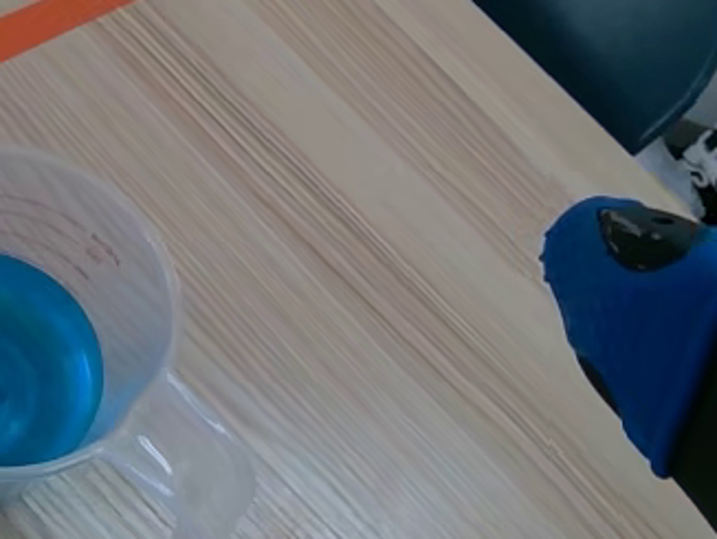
If you measured from the camera, how much farther would the point at (201, 256) be than the point at (117, 482)?
1) 6 cm 2) 4 cm
-> 1)
If you measured from the camera, how much farther would the point at (353, 29) be than the point at (157, 53)?
1) 12 cm 2) 8 cm
-> 2)
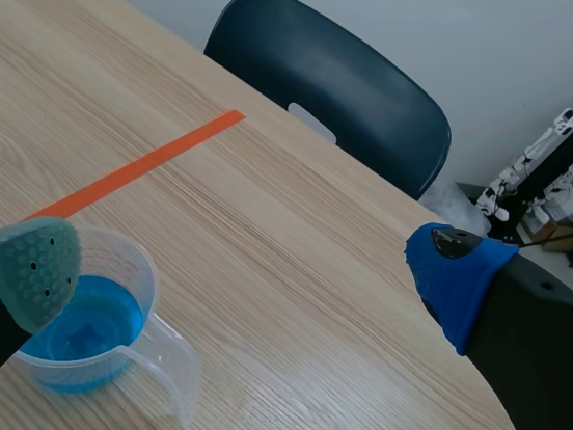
If you measured from the camera, how much farther would the point at (147, 1) be than the point at (350, 161)?
1) 210 cm 2) 49 cm 3) 102 cm 4) 24 cm
-> 2)
If you measured from the camera, how much farther would the point at (189, 216) be than the point at (390, 405)?
1) 6 cm 2) 4 cm
-> 1)
